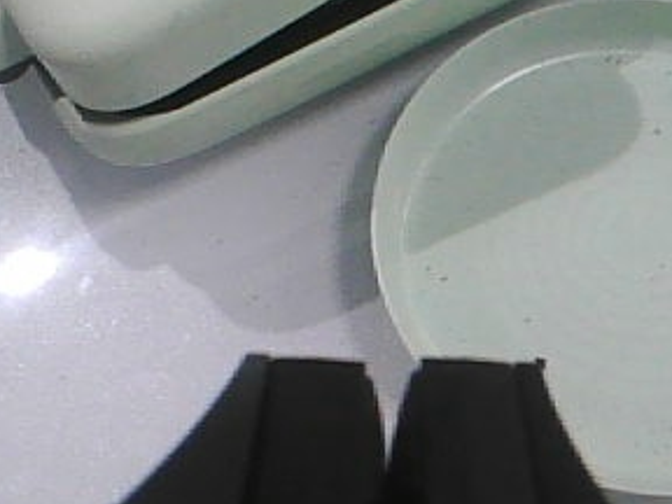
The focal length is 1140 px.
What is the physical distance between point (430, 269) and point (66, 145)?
148mm

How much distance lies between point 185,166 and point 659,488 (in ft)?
0.662

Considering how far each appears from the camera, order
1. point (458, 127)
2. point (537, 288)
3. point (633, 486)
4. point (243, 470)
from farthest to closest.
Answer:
point (458, 127), point (537, 288), point (633, 486), point (243, 470)

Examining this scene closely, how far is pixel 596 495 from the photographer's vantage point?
94 mm

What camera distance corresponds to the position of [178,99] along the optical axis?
368 millimetres

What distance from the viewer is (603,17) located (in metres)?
0.419

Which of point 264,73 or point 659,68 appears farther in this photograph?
point 659,68

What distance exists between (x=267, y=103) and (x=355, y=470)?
0.299 metres

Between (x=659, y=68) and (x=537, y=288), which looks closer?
(x=537, y=288)

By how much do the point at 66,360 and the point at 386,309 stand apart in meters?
0.111

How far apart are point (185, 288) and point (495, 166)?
0.389 ft

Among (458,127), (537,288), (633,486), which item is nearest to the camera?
(633,486)

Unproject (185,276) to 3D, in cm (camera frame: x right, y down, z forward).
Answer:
(-5.3, 0.8, 41.0)

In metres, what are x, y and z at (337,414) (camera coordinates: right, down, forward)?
(0.000, 0.015, 0.106)

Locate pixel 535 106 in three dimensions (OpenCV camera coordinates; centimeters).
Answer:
(7.4, -5.4, 41.8)

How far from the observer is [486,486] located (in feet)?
0.306

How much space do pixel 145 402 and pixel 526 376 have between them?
0.965ft

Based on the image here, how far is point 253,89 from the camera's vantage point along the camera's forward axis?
375 mm

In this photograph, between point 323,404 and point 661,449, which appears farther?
point 661,449

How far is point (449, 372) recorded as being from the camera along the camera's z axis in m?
0.112

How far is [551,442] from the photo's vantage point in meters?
0.101

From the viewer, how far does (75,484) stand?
382mm

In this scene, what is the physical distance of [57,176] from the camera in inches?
16.97
